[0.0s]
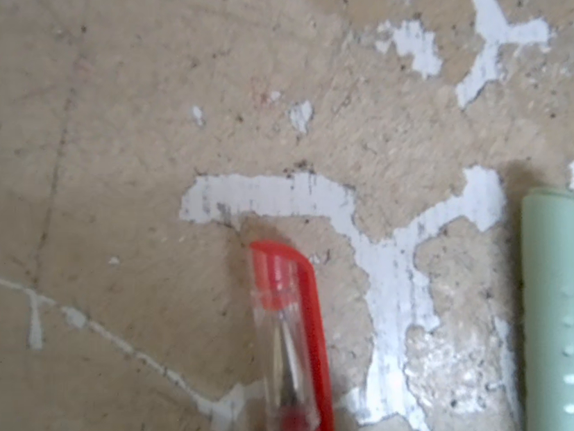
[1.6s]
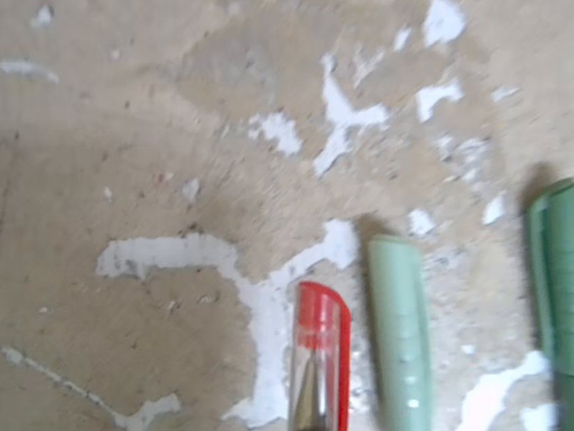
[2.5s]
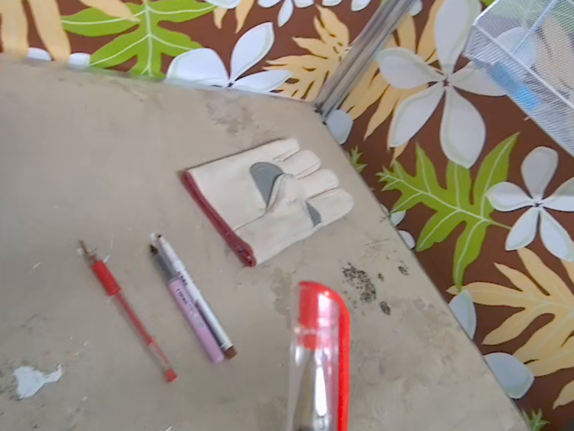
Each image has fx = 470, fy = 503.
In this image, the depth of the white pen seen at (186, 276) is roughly 45 cm.
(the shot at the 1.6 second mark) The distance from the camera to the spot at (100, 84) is 12 cm.
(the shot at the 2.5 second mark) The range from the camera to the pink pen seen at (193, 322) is 42 cm.
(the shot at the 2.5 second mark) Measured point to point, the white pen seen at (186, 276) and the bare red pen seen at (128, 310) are 7 cm apart.
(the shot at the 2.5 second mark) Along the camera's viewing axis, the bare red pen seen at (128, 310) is 40 cm out.
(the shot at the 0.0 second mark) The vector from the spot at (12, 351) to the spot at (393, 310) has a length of 8 cm.
